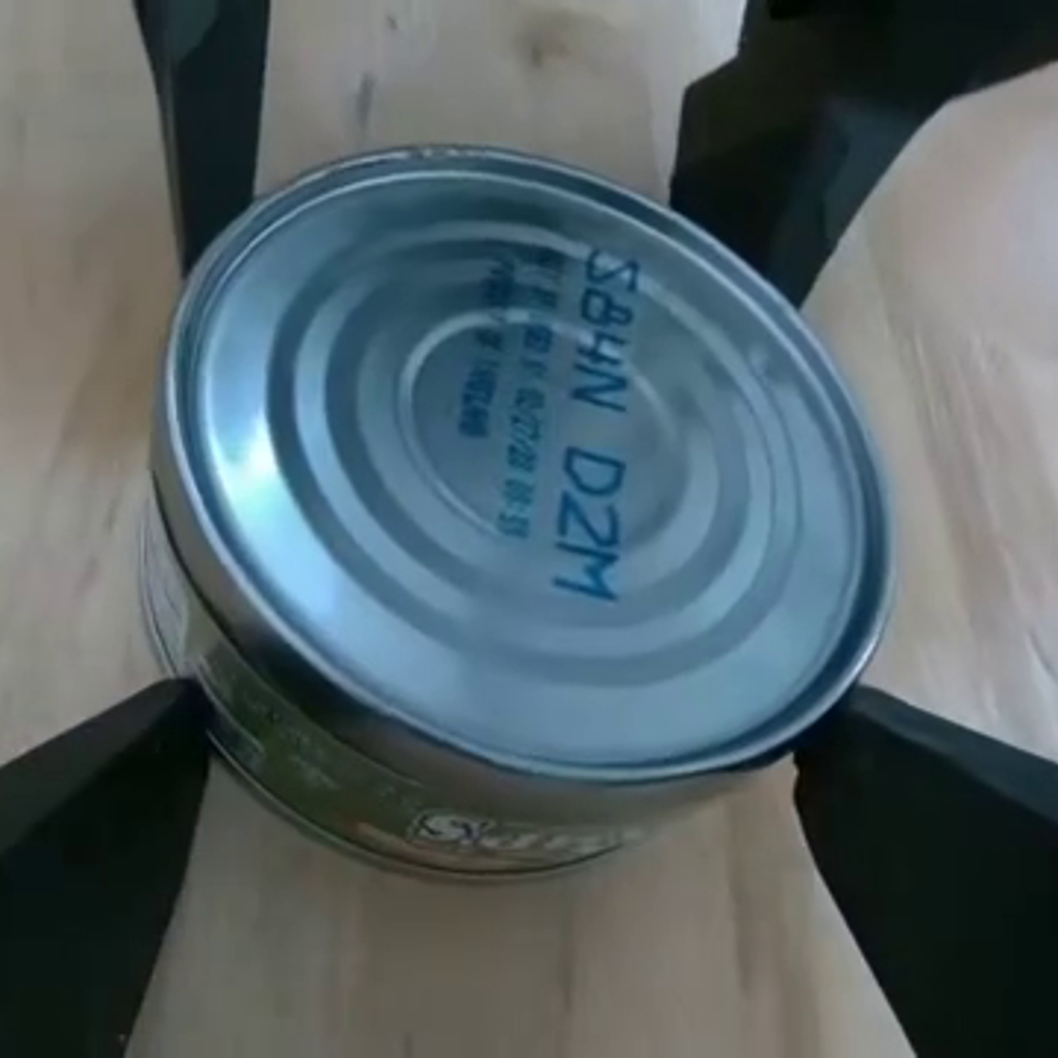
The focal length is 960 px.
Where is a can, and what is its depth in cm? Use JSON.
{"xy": [518, 548], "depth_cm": 8.4}
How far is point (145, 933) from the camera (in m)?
0.088
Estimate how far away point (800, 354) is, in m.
0.101
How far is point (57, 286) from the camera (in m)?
0.128
